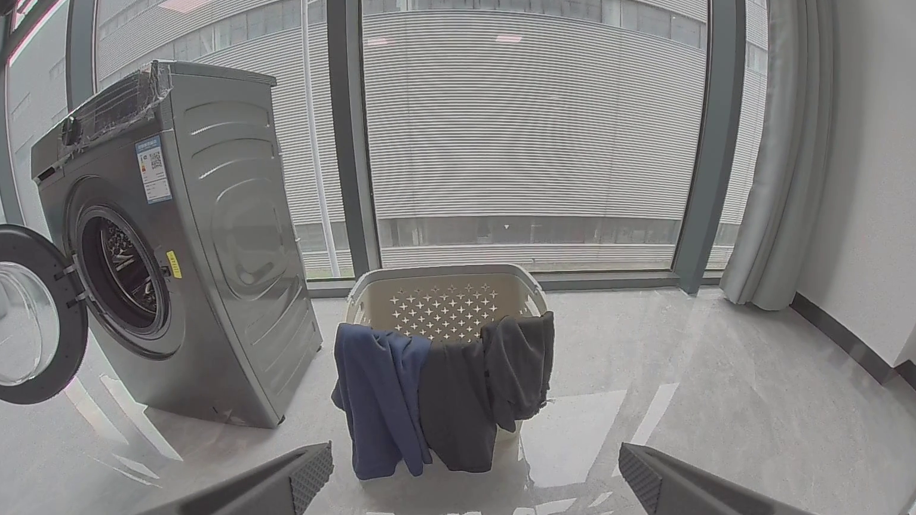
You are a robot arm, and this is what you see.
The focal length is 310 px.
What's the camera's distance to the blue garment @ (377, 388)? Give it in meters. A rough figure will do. 0.50 meters.
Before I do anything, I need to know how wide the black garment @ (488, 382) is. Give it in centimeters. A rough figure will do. 23 centimeters.
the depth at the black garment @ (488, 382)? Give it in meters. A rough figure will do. 0.52 meters.
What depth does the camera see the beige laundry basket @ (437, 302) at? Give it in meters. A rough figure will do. 0.76 meters.
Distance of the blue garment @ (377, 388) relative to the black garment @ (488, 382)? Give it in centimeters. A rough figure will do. 19 centimeters.
